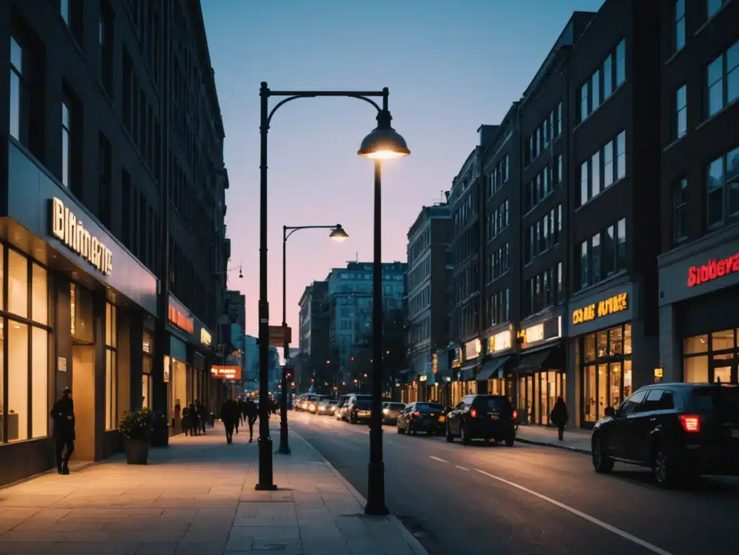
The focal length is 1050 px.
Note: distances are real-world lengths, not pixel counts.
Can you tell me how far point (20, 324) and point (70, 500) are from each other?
16.3 feet

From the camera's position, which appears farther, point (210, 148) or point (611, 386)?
point (210, 148)

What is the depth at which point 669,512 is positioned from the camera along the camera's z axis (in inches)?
611

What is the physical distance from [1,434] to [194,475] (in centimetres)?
464

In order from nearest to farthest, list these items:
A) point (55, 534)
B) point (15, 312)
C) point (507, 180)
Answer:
point (55, 534) < point (15, 312) < point (507, 180)

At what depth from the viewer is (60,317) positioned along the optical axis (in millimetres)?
23431

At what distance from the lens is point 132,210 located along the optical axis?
3324 centimetres

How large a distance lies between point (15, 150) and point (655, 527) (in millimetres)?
11288

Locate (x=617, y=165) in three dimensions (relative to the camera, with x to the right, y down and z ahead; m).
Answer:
(10.30, -4.64, 44.05)

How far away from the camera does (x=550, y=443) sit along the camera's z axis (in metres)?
37.2

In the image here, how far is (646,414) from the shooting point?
67.2 ft

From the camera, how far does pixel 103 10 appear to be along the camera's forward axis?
28.8 meters

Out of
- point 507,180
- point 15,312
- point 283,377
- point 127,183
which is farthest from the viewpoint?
point 507,180

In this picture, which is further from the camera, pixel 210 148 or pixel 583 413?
pixel 210 148

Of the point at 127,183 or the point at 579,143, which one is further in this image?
the point at 579,143

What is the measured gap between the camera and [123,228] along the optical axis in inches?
1259

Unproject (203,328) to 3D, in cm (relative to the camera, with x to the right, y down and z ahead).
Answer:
(-956, 295, 6033)

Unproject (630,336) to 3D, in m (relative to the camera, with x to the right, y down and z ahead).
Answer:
(10.36, 2.33, 42.13)

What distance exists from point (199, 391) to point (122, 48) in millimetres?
37182

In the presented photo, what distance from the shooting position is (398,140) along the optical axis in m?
15.0

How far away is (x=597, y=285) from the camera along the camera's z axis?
4621 cm

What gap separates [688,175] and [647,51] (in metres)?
9.09

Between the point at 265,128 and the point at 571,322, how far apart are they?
34359mm
